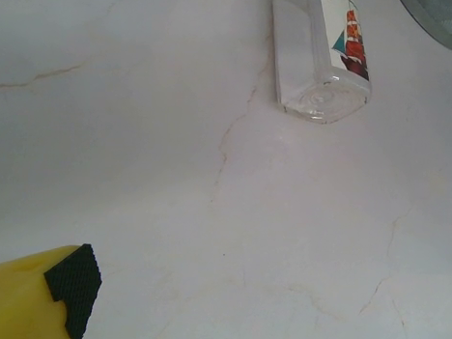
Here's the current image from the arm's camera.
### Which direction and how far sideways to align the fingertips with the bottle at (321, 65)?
1 inch to the right, more or less.

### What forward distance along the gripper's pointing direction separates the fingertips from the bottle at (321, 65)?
The bottle at (321, 65): 7 inches.

